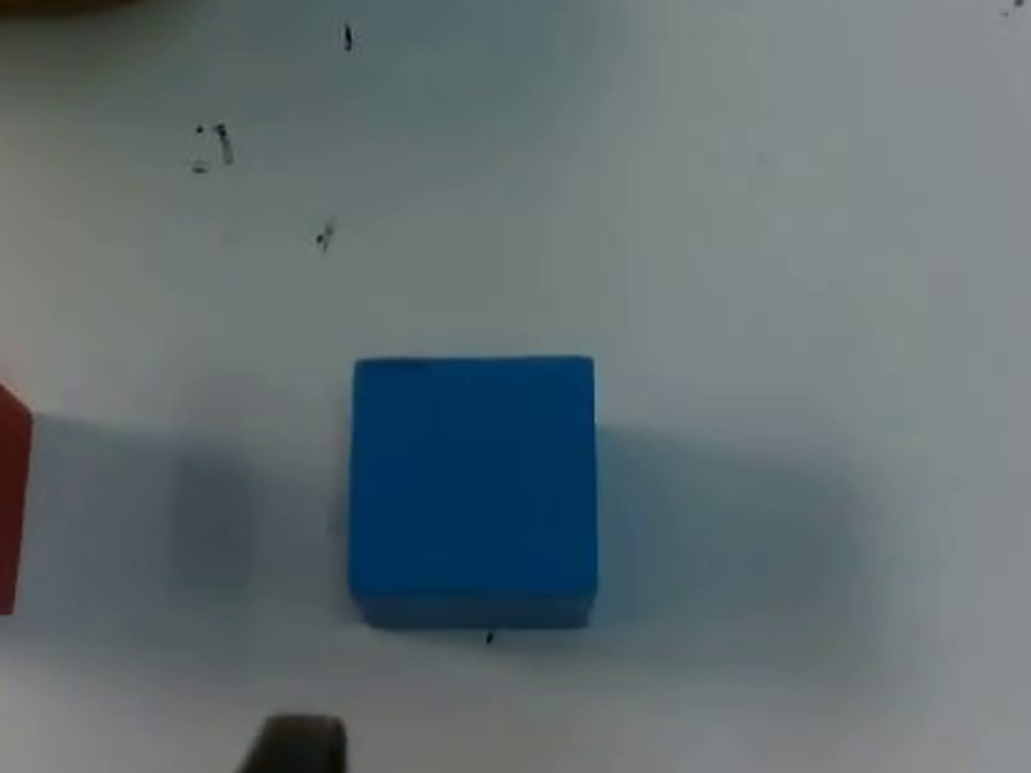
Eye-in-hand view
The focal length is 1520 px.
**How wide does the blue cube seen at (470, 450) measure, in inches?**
2.0 inches

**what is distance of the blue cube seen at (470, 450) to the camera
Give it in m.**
0.312 metres

